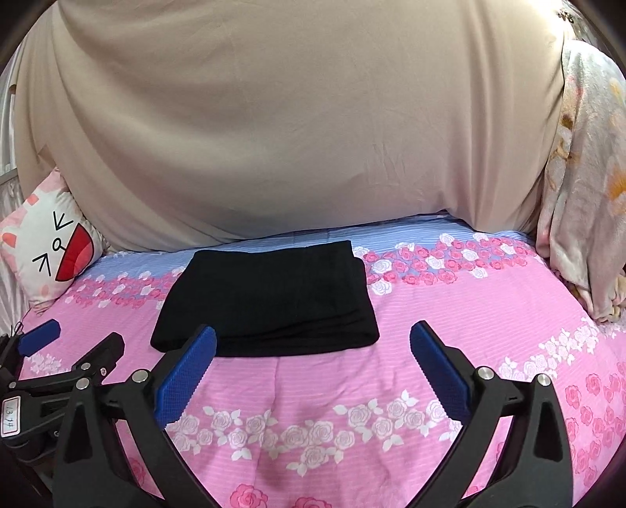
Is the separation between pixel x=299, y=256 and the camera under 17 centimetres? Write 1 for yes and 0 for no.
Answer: 0
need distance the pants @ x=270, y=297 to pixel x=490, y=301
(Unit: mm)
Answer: ~330 millimetres
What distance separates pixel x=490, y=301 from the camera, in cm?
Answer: Looks like 29.8 centimetres.
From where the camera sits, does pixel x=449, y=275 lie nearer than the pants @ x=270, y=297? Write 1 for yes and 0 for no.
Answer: 0
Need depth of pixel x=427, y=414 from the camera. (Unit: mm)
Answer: I'd say 184 millimetres.
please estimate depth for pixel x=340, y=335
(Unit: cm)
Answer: That's 26.3 centimetres.
